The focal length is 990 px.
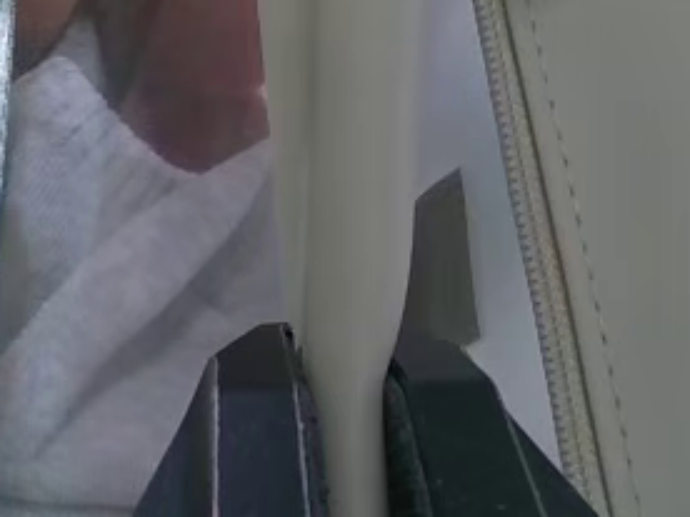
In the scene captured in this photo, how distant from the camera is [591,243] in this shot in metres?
0.102

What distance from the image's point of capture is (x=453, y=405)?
73 millimetres

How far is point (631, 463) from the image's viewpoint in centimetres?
9.4

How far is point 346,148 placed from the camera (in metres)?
0.084

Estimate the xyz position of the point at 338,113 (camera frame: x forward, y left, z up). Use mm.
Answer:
(84, 1, 12)

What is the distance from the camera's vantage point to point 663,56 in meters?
0.112

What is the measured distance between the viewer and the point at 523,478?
68 mm

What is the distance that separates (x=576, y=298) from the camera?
0.326 feet

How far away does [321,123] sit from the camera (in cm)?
8.5

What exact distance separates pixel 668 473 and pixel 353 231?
0.128 ft

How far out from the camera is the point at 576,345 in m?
0.097

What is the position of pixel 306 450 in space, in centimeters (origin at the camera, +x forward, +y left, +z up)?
(6.8, 0.3, -1.3)

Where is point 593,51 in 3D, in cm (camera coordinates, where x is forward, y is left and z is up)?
(11.2, -2.6, 2.2)
